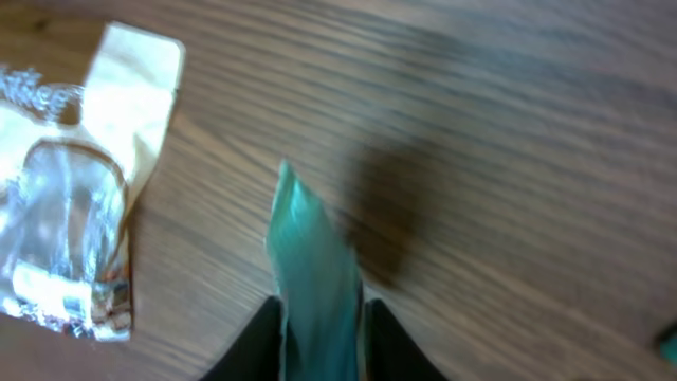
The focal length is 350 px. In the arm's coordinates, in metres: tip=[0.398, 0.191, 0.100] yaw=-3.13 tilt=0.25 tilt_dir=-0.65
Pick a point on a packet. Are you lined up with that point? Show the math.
Packet: at (90, 70)
Spot straight below the gripper: (334, 315)
Error right in the picture: about -0.158 m
Error up in the picture: about 0.071 m
Picture right, in the arm's axes = (cos(yaw), sin(yaw)) = (cos(-3.13), sin(-3.13)) = (-1.000, -0.012)
Picture up, in the arm's axes = (-sin(yaw), cos(yaw)) = (0.012, -1.000)
Move = error right * picture right + error up * picture up = -0.158 * (-1.000, -0.012) + 0.071 * (0.012, -1.000) = (0.159, -0.069) m
Target = tip + move = (0.398, 0.191) + (0.159, -0.069) = (0.557, 0.122) m
Distance to move = sqrt(0.159^2 + (-0.069)^2) = 0.173 m
Lined up (within 0.02 m)? 0.173 >= 0.02, so no
